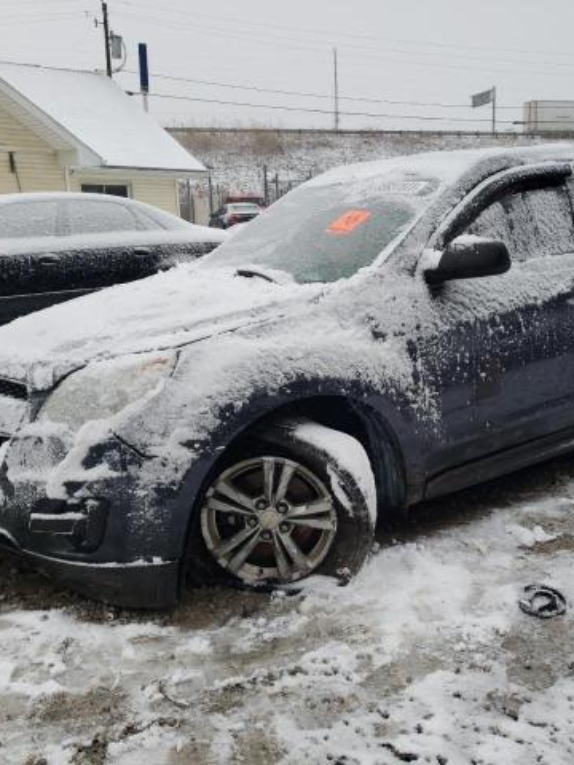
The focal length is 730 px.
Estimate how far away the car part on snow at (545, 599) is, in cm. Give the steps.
Edges: (517, 601), (567, 601)
Actual span ≈ 19.1 cm
Span in the image = 567 - 517 = 50 px
Distance = focal length * actual span / span in the image = 730 * 19.1 / 50 = 278.9 cm
